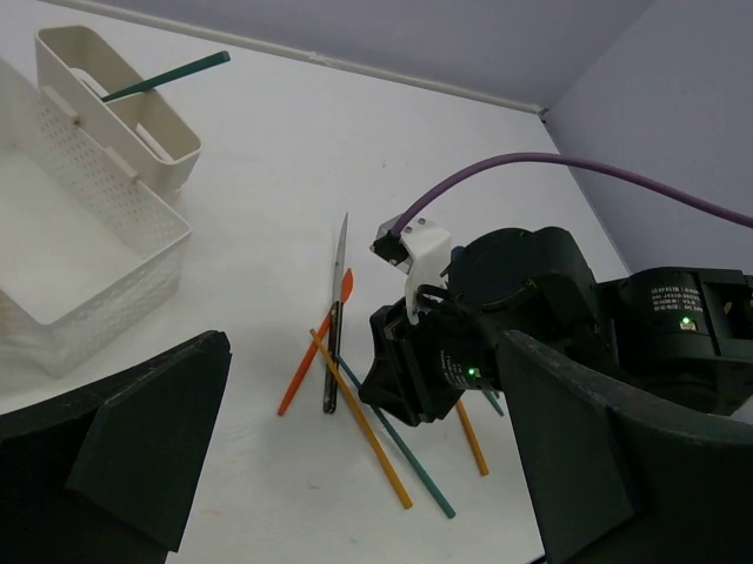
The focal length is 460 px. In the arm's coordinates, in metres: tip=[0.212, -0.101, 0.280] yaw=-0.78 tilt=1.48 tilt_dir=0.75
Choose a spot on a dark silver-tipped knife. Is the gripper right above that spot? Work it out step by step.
Dark silver-tipped knife: at (335, 328)
Where the gripper would land: (215, 486)
Gap right in the picture ≈ 0.088 m
Gap up in the picture ≈ 0.156 m
Picture right, in the arm's axes = (cos(yaw), sin(yaw)) = (cos(-0.78), sin(-0.78)) = (0.711, -0.703)
Picture up, in the arm's axes = (-sin(yaw), cos(yaw)) = (0.703, 0.711)
Move = gap right · picture right + gap up · picture up = 0.088 · (0.711, -0.703) + 0.156 · (0.703, 0.711) = (0.172, 0.049) m
Goal = tip + move = (0.212, -0.101) + (0.172, 0.049) = (0.384, -0.052) m
Length of the move = √(0.172² + 0.049²) = 0.179 m
Lined up (within 0.02 m)? 0.179 ≥ 0.02, so no
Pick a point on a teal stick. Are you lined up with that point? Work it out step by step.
Teal stick: at (421, 475)
Where the gripper would land: (215, 486)
Gap right in the picture ≈ 0.186 m
Gap up in the picture ≈ 0.024 m
Picture right, in the arm's axes = (cos(yaw), sin(yaw)) = (cos(-0.78), sin(-0.78)) = (0.711, -0.703)
Picture up, in the arm's axes = (-sin(yaw), cos(yaw)) = (0.703, 0.711)
Move = gap right · picture right + gap up · picture up = 0.186 · (0.711, -0.703) + 0.024 · (0.703, 0.711) = (0.149, -0.114) m
Goal = tip + move = (0.212, -0.101) + (0.149, -0.114) = (0.361, -0.215) m
Length of the move = √(0.149² + (-0.114)²) = 0.188 m
Lined up (within 0.02 m)? 0.188 ≥ 0.02, so no
